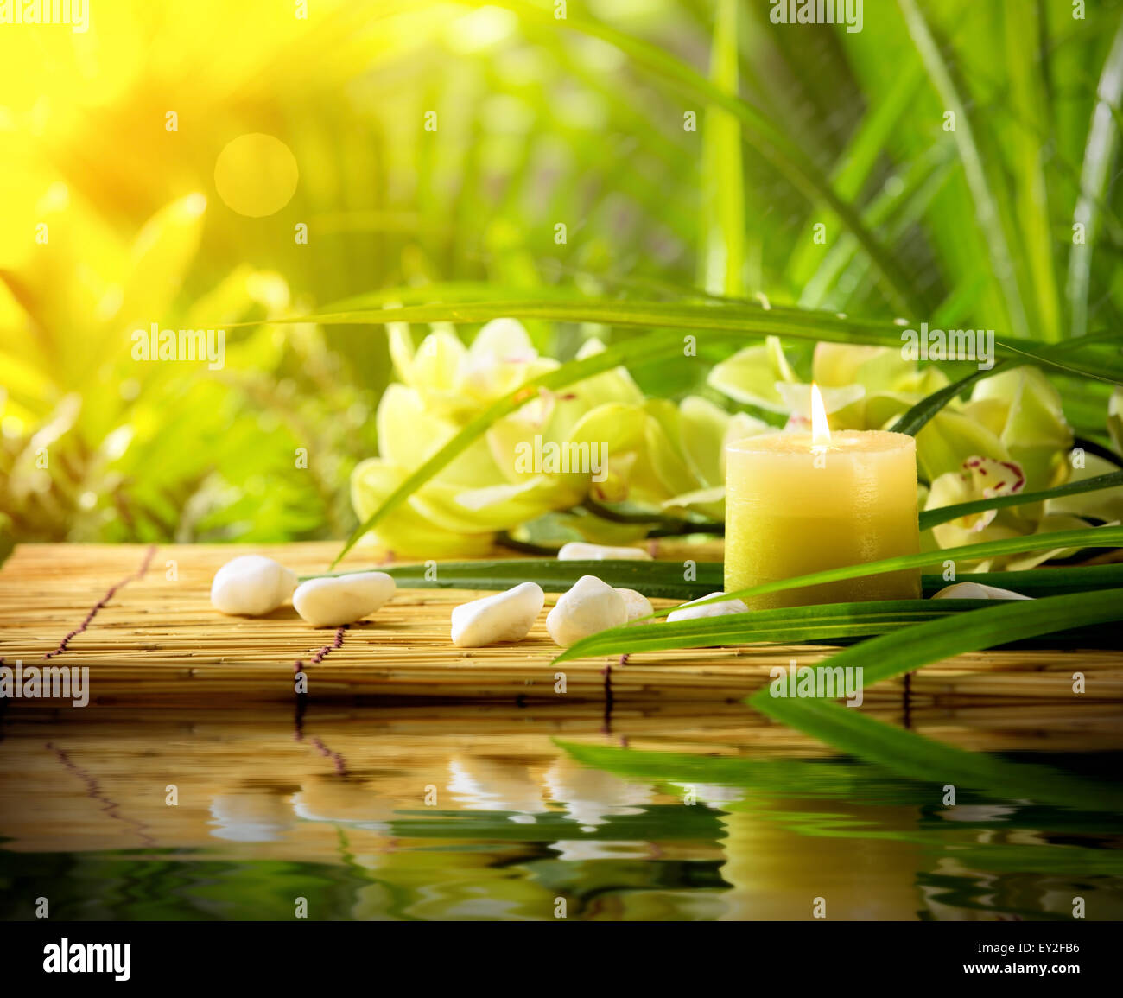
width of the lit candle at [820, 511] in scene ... 57mm
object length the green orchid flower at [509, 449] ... 110mm
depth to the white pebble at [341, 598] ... 564mm
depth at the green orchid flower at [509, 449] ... 651mm
